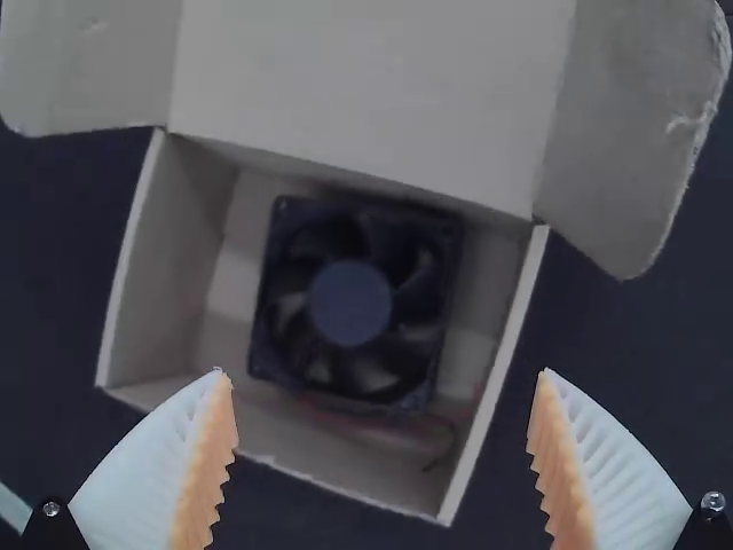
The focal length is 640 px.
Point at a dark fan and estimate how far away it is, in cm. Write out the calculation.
Location: (357, 275)
Edge pixels: (336, 396), (371, 203)
Span in the image = sqrt((371 - 336)**2 + (396 - 203)**2) = 196 px
True span ~ 9.4 cm
Distance = focal length * true span / span in the image = 640 * 9.4 / 196 = 30.7 cm
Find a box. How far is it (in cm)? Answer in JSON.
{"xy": [507, 114], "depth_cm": 21.7}
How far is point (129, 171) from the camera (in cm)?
37.5
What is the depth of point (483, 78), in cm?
21.4
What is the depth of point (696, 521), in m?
0.09
